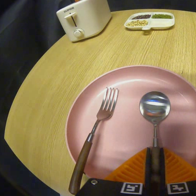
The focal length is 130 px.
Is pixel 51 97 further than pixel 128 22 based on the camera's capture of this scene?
No

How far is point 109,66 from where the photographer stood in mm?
269

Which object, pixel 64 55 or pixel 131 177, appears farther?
pixel 64 55

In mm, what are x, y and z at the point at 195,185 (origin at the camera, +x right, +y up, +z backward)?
(51, -67, -43)

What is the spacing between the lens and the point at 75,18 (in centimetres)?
31.0

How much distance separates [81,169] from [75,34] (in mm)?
399

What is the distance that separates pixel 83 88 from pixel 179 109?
188 millimetres

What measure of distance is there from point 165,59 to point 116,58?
0.111 metres

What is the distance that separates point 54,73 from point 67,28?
0.559 ft

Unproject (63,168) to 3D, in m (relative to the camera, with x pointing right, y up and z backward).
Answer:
(-0.083, -0.140, -0.195)

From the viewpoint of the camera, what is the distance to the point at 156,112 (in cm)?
15.7

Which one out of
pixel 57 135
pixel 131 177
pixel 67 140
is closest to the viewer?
pixel 131 177

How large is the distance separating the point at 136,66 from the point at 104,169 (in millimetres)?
187

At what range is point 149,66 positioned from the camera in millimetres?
184

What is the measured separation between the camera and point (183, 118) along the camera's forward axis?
0.140 metres

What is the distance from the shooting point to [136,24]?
12.84 inches

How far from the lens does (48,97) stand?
0.304 m

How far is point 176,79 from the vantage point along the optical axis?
0.524ft

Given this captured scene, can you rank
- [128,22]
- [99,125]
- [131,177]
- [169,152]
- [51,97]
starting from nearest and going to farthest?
[131,177], [169,152], [99,125], [51,97], [128,22]

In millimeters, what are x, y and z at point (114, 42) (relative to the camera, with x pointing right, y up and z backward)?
(32, 171, -319)

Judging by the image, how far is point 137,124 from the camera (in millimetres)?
170

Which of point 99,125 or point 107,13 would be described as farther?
point 107,13

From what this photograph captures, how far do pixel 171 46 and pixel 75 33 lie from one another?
11.69 inches
